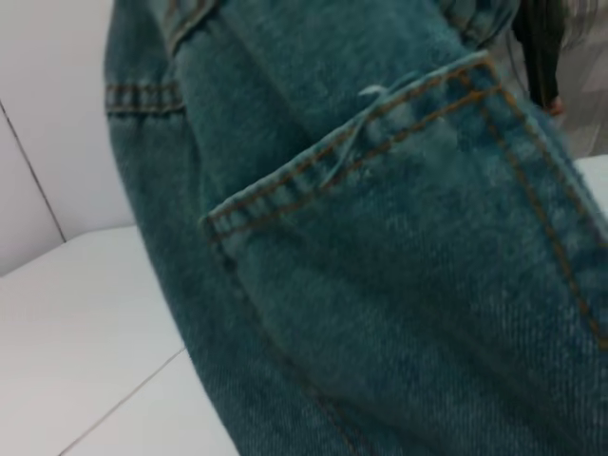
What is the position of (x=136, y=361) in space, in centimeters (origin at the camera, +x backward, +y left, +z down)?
(-48.0, 13.3, 10.8)

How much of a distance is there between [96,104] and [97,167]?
0.111 metres

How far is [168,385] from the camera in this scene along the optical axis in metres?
0.423

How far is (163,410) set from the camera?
392 mm

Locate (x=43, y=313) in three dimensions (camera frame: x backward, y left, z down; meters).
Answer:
(-0.696, 0.303, 0.098)

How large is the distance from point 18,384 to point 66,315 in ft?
0.470

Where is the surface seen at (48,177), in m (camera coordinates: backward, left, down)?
(-1.059, 0.451, -0.098)

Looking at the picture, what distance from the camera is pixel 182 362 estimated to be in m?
0.449

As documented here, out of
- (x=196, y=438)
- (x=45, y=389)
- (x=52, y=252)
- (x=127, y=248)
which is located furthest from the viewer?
(x=52, y=252)

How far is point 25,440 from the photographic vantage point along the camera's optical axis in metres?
0.419

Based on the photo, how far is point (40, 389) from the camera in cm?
49.3

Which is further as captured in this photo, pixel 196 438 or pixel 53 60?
pixel 53 60

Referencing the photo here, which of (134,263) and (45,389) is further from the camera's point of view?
(134,263)

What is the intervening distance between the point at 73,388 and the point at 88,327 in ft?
0.428

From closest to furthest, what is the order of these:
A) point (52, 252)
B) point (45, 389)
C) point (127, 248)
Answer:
point (45, 389) → point (127, 248) → point (52, 252)

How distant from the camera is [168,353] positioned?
47.3 cm

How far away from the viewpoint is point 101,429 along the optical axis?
0.396 m

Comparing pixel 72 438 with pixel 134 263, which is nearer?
pixel 72 438

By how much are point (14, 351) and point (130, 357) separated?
0.618 ft

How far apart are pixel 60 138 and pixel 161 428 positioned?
771 mm

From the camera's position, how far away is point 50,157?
1037 mm

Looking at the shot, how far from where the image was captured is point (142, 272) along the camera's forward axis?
0.718 metres

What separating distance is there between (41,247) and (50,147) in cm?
18.4
